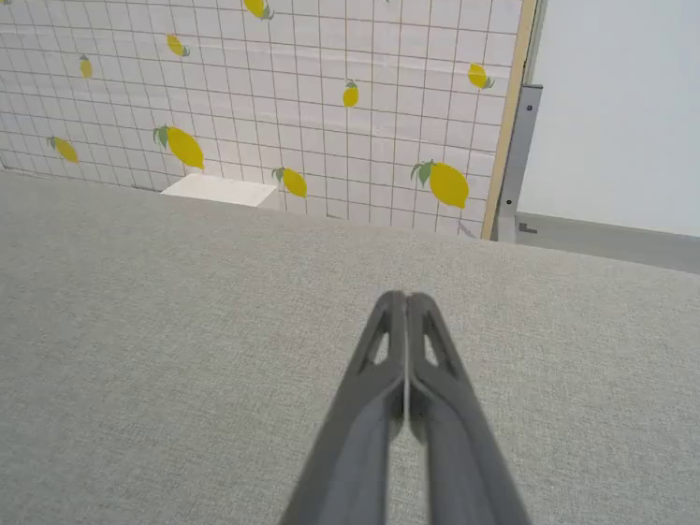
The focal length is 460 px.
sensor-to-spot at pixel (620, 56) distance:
31.0 inches
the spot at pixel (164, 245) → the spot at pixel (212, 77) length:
22.8 inches
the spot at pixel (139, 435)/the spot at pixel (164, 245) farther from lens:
the spot at pixel (164, 245)
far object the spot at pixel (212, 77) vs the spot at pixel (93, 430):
the spot at pixel (212, 77)
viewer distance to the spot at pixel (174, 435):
9.9 inches
